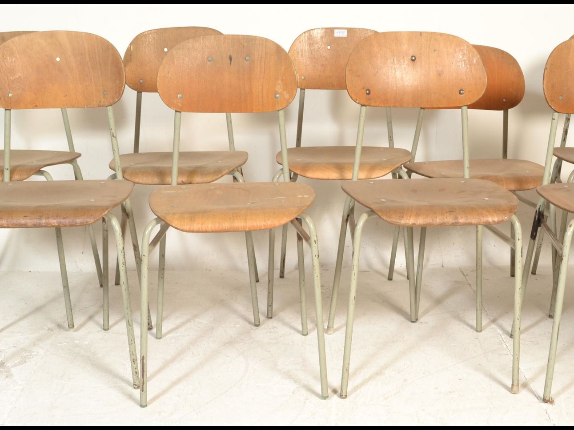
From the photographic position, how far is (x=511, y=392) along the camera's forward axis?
6.29ft

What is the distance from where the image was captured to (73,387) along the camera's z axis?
2009 mm

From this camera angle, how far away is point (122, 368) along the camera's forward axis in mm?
2131

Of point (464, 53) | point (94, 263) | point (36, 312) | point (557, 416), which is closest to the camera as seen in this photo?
point (557, 416)

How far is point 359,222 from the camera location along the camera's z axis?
72.1 inches

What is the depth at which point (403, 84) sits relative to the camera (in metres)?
2.22

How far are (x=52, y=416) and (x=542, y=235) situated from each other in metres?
1.83

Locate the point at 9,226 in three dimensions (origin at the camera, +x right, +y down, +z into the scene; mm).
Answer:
(-724, 31, 1863)

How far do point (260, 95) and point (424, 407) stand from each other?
3.49 feet

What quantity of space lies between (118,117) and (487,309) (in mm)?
1728

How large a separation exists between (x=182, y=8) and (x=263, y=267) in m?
1.17

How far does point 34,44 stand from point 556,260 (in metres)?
1.95

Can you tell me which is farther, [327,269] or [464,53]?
[327,269]

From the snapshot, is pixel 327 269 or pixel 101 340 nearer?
pixel 101 340

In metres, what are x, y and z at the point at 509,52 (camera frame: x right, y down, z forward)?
(0.96, -0.70, 2.95)

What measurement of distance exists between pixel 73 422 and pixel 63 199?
60 centimetres

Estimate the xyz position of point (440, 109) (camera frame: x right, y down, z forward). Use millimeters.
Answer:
(669, -457, 3000)

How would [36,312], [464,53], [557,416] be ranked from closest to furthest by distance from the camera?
[557,416], [464,53], [36,312]

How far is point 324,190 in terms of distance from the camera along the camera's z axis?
3.08m

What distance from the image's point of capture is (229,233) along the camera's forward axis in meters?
3.12

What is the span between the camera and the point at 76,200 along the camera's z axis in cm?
196

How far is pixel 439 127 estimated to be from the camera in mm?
3027

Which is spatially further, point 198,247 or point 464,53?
point 198,247
